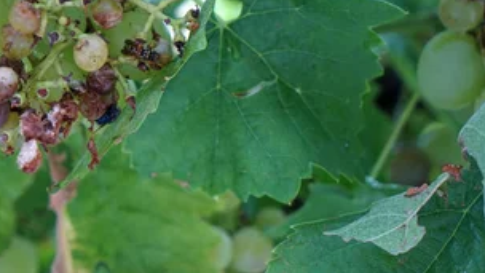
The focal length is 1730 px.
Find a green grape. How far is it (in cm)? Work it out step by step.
Location: (450, 71)
Opposite edges: (450, 32), (452, 109)
Size in pixels = sqrt((452 - 450)**2 + (109 - 32)**2) = 77 px
Actual size ~ 2.2 cm
Depth = focal length * actual size / size in pixels = 1730 * 2.2 / 77 = 49.4 cm
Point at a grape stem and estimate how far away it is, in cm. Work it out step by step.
Location: (394, 136)
Opposite edges: (372, 179), (417, 93)
Size in pixels = sqrt((417 - 372)**2 + (179 - 93)**2) = 97 px
Actual size ~ 3.0 cm
Depth = focal length * actual size / size in pixels = 1730 * 3.0 / 97 = 53.5 cm
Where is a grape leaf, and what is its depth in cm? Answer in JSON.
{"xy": [270, 90], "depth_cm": 46.3}
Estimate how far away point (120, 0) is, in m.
0.41
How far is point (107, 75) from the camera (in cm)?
41.0
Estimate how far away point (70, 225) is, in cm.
54.4
